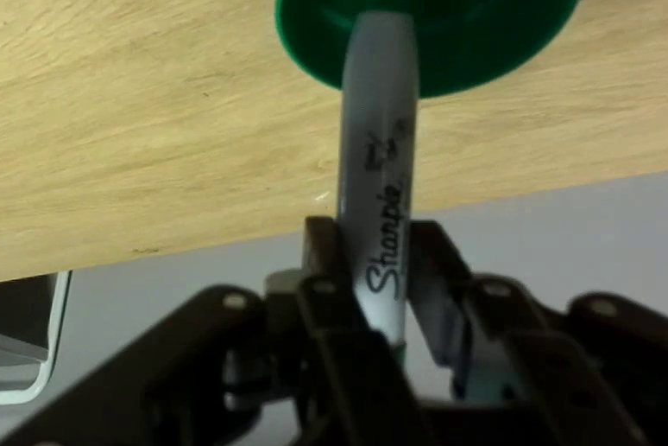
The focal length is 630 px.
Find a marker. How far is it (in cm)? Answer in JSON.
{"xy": [381, 55], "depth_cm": 15.9}
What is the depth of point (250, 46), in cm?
32.6
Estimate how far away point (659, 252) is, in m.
0.656
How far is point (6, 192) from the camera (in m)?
0.491
